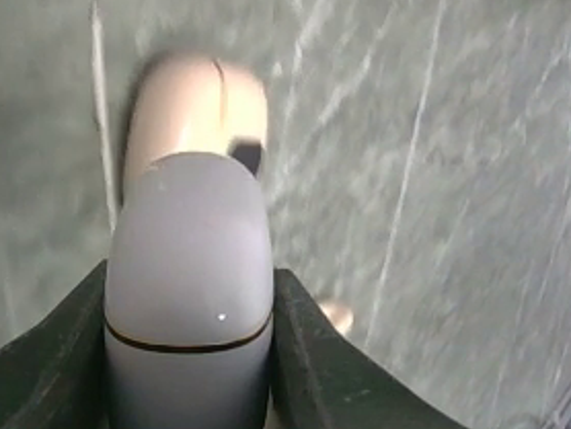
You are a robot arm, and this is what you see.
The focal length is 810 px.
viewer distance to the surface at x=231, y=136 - 214 mm
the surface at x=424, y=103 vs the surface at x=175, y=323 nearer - The surface at x=175, y=323
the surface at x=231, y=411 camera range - 100 mm
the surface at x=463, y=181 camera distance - 429 mm
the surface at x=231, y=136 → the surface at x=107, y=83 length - 35 mm
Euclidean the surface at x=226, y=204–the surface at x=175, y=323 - 19 mm
